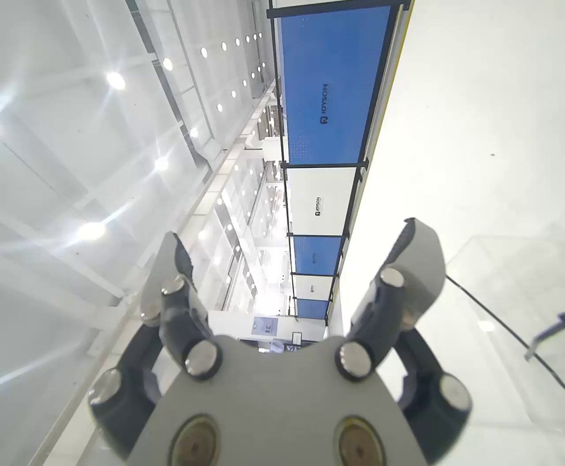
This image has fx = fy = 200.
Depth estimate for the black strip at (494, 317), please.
Roughly 0.16m.
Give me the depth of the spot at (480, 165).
Depth: 0.17m.
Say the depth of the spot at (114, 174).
About 2.68m.
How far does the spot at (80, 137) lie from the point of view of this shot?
It's about 2.31m away.
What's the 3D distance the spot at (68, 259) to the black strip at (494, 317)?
roughly 3.58m
